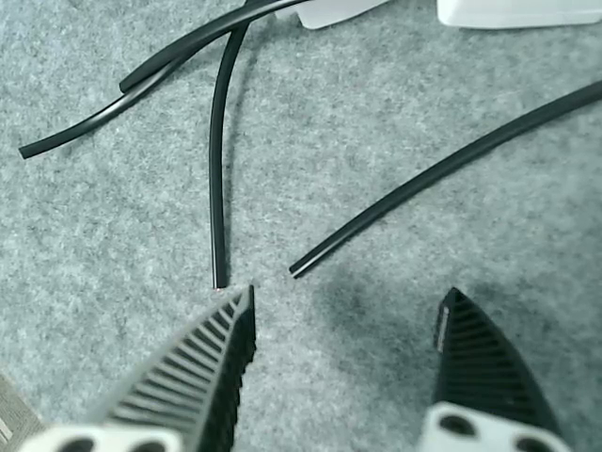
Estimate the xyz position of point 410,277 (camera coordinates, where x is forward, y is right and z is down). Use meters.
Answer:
(0.136, 0.036, 0.016)

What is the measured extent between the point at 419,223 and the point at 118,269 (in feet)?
0.40

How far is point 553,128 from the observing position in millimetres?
128

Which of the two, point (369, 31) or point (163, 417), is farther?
point (369, 31)

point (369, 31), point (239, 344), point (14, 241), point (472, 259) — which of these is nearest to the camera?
point (239, 344)

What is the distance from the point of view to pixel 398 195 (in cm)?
13.7

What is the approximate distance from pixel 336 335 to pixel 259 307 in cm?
3.0

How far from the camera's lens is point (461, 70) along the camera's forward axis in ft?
0.46

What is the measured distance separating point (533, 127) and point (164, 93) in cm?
13.9

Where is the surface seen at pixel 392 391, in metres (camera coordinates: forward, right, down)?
(0.134, 0.029, 0.052)

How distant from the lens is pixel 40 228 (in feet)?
0.63

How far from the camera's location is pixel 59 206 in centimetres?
19.1

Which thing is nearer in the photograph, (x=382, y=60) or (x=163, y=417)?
(x=163, y=417)

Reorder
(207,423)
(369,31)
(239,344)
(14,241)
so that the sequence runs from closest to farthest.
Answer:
(207,423) < (239,344) < (369,31) < (14,241)

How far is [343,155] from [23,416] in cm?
17.5

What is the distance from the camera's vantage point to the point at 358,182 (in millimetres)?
146

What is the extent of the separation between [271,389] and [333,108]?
0.10m

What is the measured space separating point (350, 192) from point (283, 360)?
62 millimetres

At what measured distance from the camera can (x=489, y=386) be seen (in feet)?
0.28

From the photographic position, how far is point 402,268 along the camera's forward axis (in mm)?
138

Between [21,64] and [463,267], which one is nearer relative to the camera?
[463,267]

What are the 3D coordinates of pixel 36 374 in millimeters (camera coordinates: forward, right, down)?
(184, -114, 64)

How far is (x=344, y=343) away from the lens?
0.14 metres
